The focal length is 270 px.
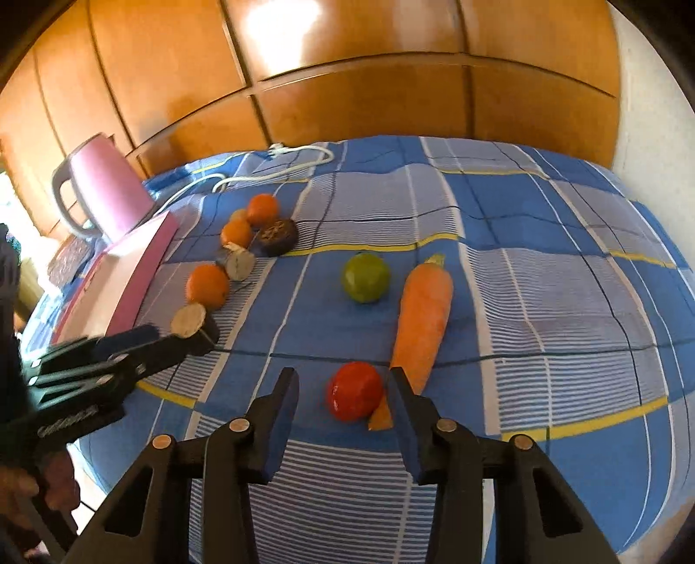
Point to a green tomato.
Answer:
(366,276)

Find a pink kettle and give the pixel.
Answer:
(108, 191)

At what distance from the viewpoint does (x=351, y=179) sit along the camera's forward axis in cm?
30.6

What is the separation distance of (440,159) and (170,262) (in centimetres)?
38.1

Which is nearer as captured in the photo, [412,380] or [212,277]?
[412,380]

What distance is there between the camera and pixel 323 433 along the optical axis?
128mm

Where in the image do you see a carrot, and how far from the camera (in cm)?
(421,316), 13.5 cm

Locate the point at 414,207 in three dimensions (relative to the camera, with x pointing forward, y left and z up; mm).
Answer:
(244, -72, 93)

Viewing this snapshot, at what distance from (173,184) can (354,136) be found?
1.420 ft

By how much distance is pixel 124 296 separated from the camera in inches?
8.08

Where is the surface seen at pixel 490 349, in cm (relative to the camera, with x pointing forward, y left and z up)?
(13.3, -8.5, -2.7)

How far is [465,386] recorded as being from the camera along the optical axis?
0.407 feet

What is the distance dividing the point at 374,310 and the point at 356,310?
0.012 metres

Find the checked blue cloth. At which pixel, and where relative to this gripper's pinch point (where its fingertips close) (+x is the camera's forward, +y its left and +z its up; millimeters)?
(542, 303), offset (18, -139, 36)

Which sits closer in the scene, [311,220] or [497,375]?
[497,375]

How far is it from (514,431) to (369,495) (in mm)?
78

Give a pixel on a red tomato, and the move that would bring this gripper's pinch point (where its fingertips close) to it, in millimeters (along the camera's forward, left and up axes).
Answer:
[354, 390], offset (-7, -5, -5)

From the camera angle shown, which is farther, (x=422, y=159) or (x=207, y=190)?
(x=207, y=190)

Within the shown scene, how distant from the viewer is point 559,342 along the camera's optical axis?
0.401 feet

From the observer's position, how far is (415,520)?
0.089 meters

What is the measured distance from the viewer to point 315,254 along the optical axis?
0.230 meters

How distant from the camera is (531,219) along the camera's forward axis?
0.205 meters
